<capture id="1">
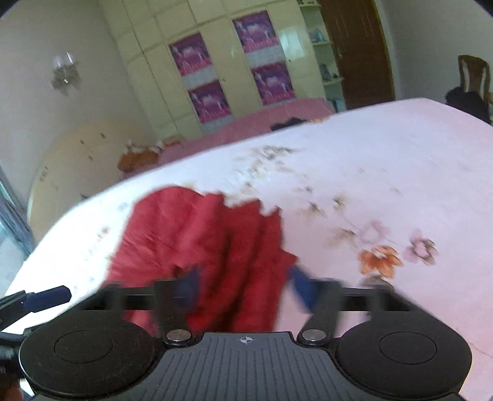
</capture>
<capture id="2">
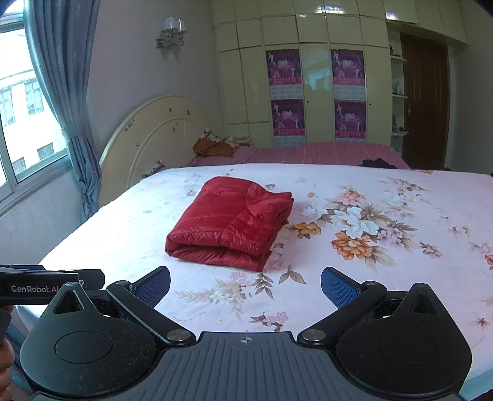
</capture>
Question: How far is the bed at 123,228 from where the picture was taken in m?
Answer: About 0.601 m.

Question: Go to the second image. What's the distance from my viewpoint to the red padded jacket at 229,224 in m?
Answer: About 0.427 m.

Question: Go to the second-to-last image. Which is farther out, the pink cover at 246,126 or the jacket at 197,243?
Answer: The pink cover.

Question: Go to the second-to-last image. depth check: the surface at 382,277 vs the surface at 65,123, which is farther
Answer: The surface at 65,123.

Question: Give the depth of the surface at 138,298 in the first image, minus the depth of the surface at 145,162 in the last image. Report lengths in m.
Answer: -1.298 m.

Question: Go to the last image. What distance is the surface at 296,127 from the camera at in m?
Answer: About 2.553 m.

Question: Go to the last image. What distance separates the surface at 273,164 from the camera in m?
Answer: About 0.927 m.

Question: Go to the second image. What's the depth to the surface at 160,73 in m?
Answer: About 1.444 m.

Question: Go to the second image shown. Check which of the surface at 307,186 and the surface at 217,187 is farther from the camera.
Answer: The surface at 307,186.

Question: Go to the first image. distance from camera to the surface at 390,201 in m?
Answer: About 0.332 m.

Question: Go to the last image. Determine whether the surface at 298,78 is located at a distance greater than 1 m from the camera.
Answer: Yes.

